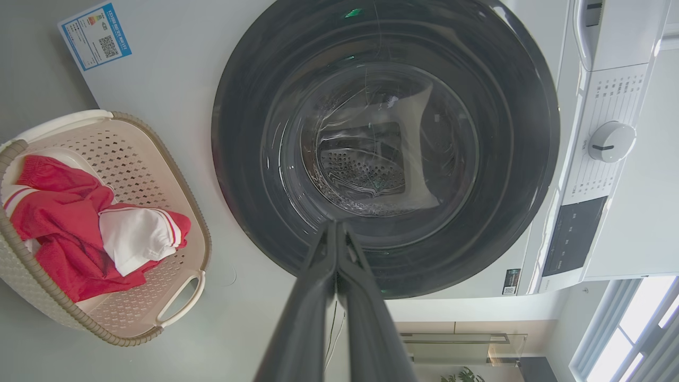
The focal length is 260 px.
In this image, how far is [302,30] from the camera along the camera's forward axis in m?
0.301

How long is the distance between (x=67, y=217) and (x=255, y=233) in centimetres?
22.7

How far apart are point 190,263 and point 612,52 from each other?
25.46 inches

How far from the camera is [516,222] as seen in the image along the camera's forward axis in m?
0.357

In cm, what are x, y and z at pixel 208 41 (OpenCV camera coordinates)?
(-16.6, -18.5, 32.2)

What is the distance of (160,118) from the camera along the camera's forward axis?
374 mm

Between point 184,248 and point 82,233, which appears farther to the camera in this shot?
point 184,248

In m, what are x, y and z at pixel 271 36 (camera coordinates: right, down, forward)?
(-0.079, -0.175, 0.298)

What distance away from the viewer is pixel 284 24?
0.292 m

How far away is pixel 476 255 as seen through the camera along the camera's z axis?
1.234 feet

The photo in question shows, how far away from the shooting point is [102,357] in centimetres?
39.9

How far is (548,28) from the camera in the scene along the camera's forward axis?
279 mm

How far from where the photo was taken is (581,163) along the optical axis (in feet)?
1.150

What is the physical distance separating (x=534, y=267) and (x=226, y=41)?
0.553m

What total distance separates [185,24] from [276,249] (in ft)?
1.089

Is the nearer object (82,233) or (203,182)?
(82,233)

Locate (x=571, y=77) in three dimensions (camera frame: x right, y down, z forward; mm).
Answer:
(278, -133, 301)

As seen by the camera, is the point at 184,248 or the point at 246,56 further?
the point at 184,248

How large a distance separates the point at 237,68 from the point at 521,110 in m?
0.341

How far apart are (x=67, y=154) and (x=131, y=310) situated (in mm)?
243

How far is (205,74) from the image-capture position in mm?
344
